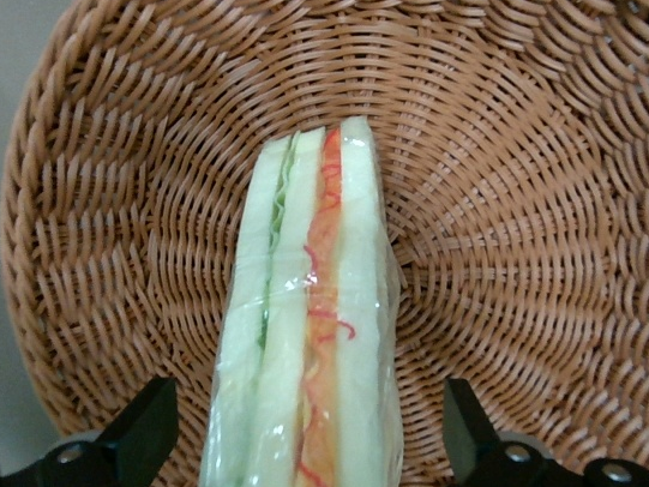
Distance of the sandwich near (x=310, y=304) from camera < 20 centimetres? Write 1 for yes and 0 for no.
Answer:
1
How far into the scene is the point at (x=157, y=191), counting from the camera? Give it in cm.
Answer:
22.5 centimetres.
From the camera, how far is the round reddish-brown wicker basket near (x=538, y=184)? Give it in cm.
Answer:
19.0 centimetres.
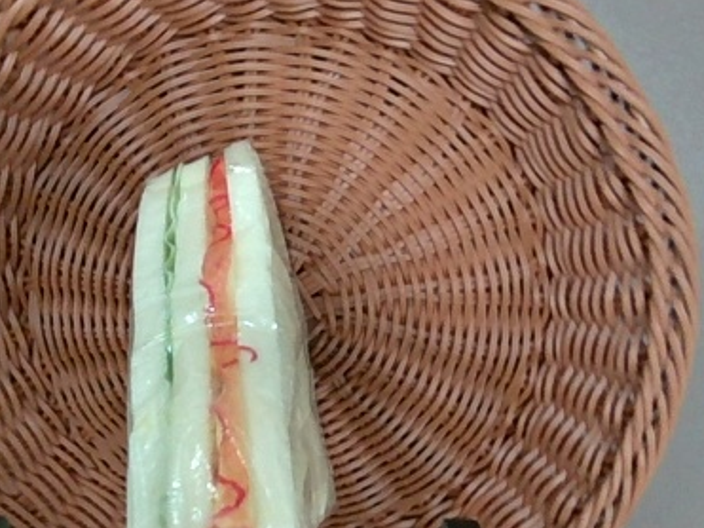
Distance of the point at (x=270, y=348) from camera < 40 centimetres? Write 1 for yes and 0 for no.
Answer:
1
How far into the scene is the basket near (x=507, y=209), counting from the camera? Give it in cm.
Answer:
29.1 centimetres.
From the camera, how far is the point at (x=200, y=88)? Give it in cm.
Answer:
28.7 centimetres.
